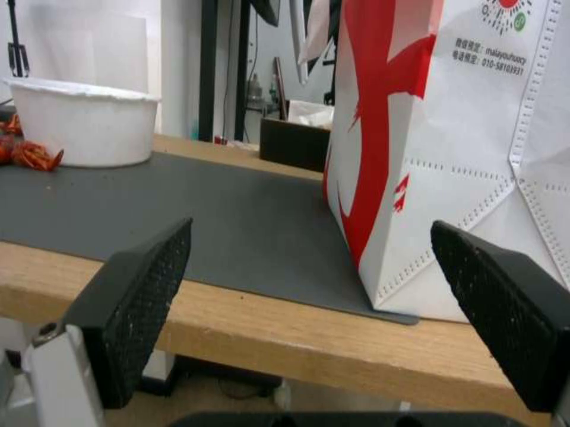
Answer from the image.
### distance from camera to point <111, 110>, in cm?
45.3

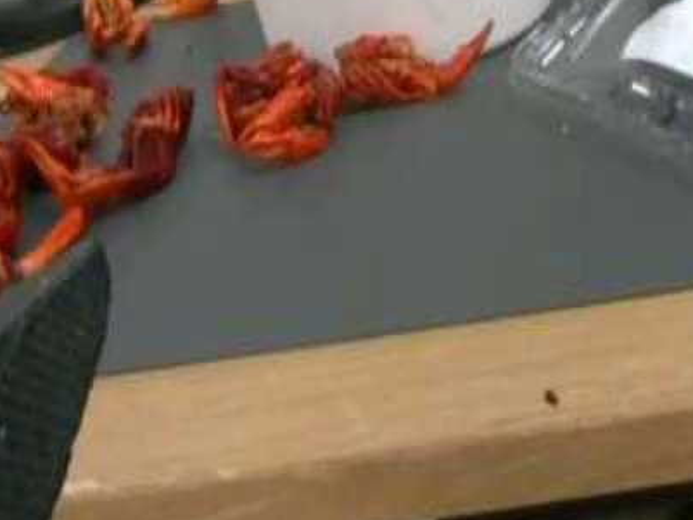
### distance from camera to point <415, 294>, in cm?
31.5

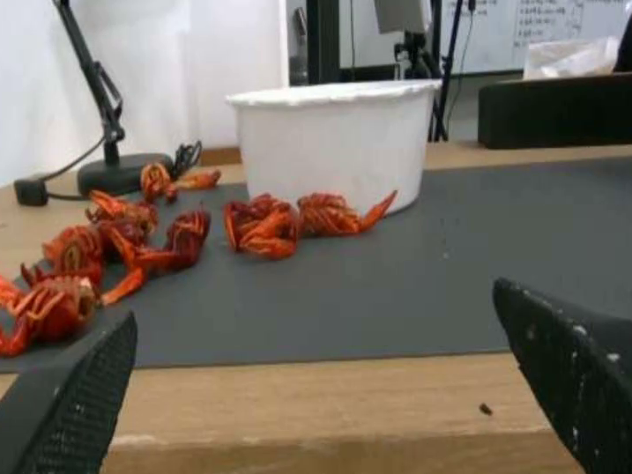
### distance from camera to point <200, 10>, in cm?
69.8

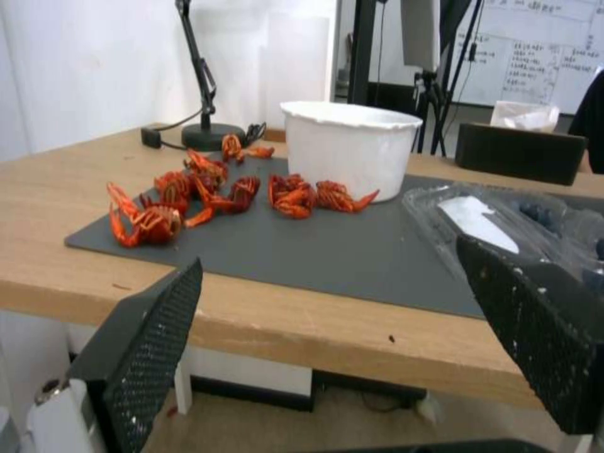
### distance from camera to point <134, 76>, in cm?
84.3

